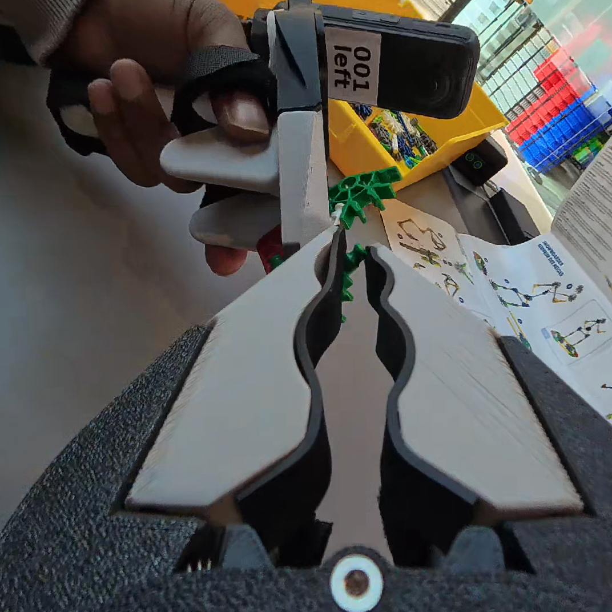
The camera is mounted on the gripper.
| which farther the spot at pixel (170, 54) or the spot at pixel (581, 435) | the spot at pixel (170, 54) |
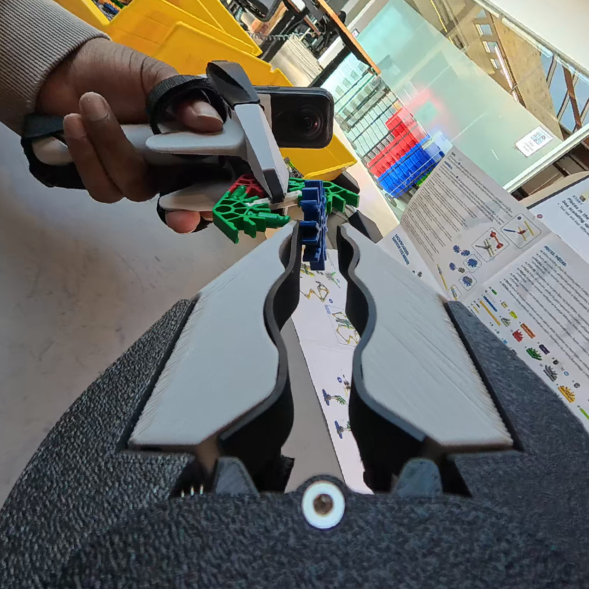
| which farther the spot at pixel (30, 438) or the blue connector at (311, 213) | the spot at pixel (30, 438) |
